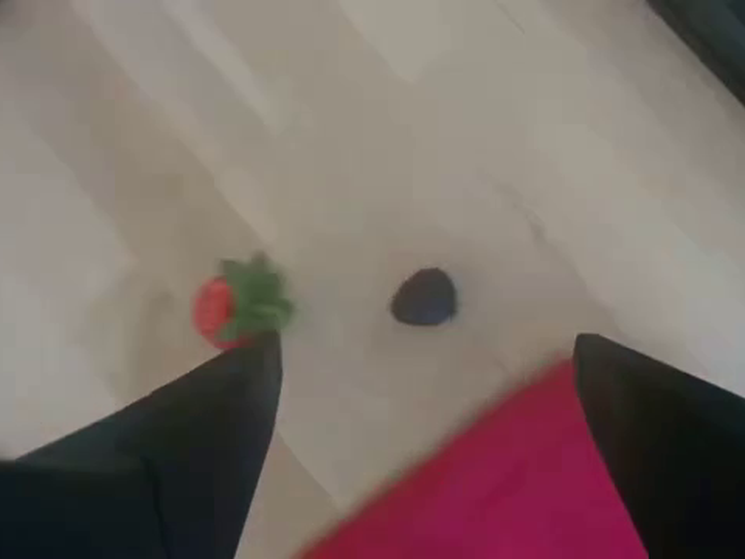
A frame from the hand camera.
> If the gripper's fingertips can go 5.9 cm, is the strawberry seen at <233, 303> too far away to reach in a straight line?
Yes
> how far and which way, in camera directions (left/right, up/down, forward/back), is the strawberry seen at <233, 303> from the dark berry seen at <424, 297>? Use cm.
Left: 7 cm, down: 0 cm and back: 1 cm
